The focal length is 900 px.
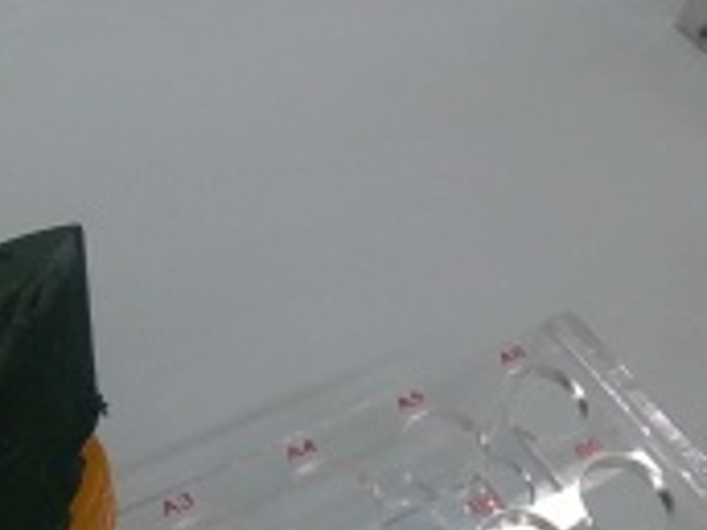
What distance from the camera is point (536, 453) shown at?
16.9 centimetres

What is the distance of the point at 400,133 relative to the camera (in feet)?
1.099

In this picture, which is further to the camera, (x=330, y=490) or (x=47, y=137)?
(x=47, y=137)

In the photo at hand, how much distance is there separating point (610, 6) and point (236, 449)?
286 mm

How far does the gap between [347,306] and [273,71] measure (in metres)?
0.119

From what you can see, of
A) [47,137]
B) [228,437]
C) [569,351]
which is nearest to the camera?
[569,351]

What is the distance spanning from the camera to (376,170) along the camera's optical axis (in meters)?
0.320

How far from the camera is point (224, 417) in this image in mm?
245

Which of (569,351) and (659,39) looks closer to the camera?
(569,351)

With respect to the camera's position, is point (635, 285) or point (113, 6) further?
point (113, 6)

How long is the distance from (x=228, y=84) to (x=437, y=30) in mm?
99

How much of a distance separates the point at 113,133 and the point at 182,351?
0.099 metres

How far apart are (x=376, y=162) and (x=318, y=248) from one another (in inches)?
1.93

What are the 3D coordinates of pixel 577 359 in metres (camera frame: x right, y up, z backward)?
(0.045, -0.019, -0.184)

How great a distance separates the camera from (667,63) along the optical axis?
38.9cm

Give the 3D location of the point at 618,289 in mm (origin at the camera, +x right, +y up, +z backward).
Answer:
(87, -8, -296)

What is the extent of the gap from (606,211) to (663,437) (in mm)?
159

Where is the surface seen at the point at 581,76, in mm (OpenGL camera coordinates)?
(95, 79, -375)

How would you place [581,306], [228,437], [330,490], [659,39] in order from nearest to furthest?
[330,490]
[228,437]
[581,306]
[659,39]

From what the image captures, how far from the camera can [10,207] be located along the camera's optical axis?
0.286 m

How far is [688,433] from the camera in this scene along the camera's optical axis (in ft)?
0.861

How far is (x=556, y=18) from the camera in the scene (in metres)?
0.402

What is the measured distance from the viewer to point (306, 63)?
14.01 inches
